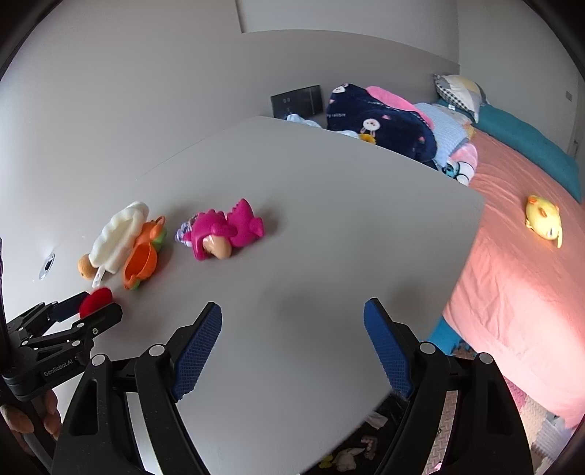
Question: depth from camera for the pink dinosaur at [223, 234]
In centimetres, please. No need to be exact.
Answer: 17 centimetres

